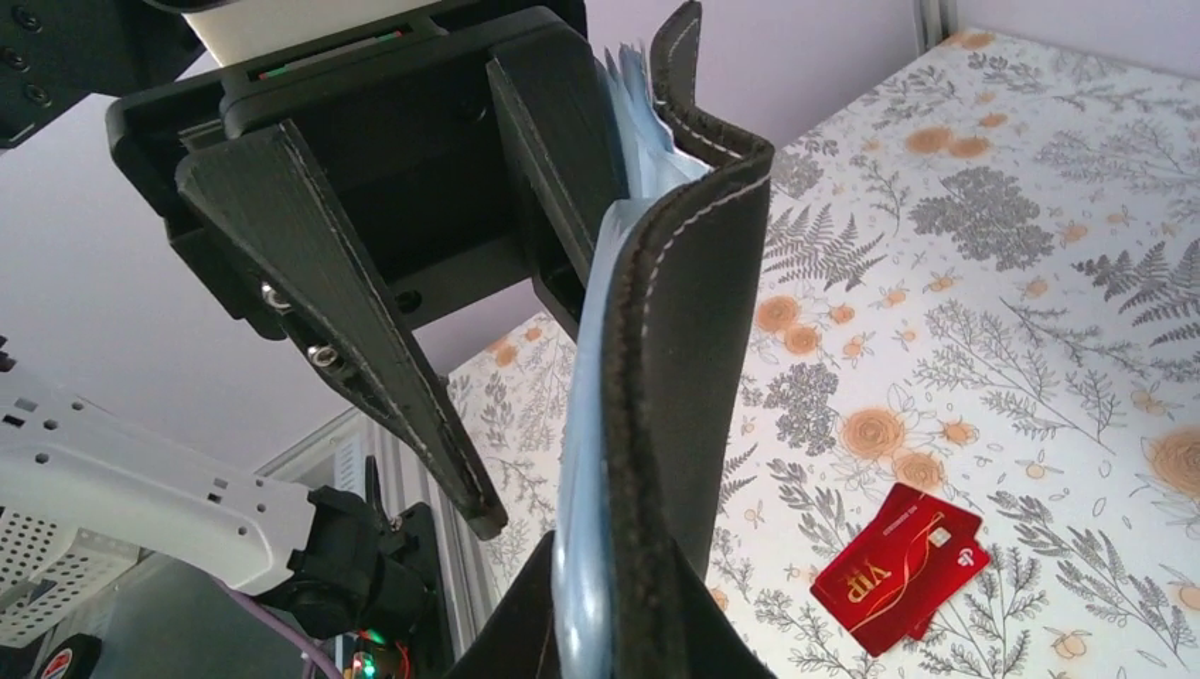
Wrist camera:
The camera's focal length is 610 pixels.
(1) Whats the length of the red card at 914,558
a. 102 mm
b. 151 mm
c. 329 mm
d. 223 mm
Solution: a. 102 mm
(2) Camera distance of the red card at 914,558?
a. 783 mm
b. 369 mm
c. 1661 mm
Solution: b. 369 mm
